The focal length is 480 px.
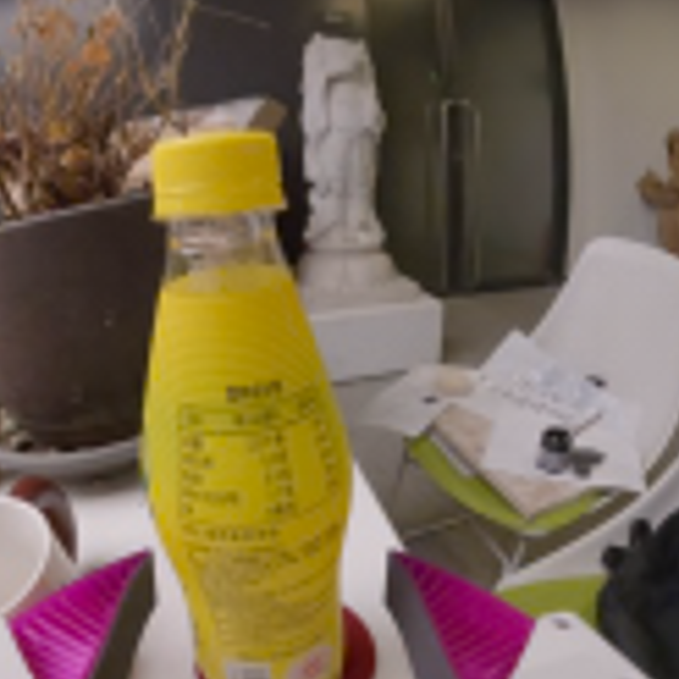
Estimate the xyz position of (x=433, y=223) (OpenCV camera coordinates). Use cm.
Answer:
(63.7, -77.4, 312.4)

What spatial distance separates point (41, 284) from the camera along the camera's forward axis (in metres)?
0.279

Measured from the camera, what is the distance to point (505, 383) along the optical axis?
3.472 feet

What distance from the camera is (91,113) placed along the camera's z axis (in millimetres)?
312

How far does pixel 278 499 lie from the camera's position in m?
0.111

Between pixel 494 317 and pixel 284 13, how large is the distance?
7.184 ft

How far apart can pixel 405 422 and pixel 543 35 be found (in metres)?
3.596

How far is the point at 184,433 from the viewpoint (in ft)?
0.351

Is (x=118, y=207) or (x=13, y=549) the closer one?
(x=13, y=549)

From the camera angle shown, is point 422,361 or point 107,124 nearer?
point 107,124

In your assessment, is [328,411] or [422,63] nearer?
[328,411]

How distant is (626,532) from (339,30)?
270.6 centimetres

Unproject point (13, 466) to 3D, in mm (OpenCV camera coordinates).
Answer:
(-234, 89, 284)

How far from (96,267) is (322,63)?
1964 mm

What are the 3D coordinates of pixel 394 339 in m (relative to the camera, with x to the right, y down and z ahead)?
(0.251, -0.004, 2.174)

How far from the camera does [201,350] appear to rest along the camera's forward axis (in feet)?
0.348

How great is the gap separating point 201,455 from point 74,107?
33.6 cm

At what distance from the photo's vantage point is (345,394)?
6.920 ft

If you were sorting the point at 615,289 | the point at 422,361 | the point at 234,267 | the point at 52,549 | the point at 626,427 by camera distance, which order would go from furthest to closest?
the point at 422,361, the point at 615,289, the point at 626,427, the point at 52,549, the point at 234,267

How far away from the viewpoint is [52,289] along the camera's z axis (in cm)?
28.3

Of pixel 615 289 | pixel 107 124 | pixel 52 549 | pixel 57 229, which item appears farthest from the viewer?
pixel 615 289

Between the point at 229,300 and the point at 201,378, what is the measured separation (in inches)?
0.73

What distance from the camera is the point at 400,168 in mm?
2918
